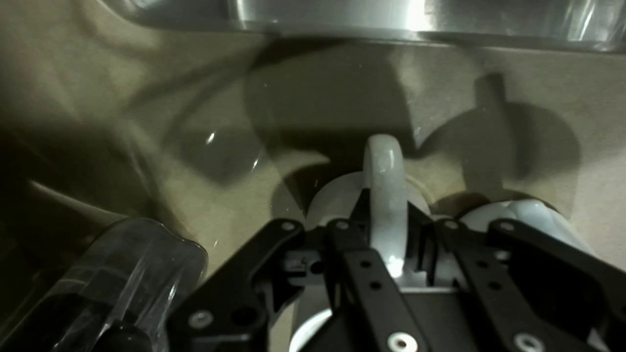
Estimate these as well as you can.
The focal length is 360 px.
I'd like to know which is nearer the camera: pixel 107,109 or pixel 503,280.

Pixel 503,280, by the look of it.

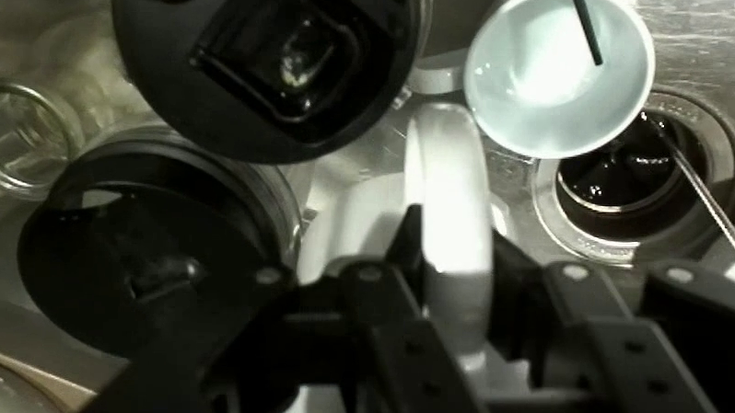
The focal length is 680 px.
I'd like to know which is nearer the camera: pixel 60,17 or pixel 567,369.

Pixel 567,369, by the look of it.

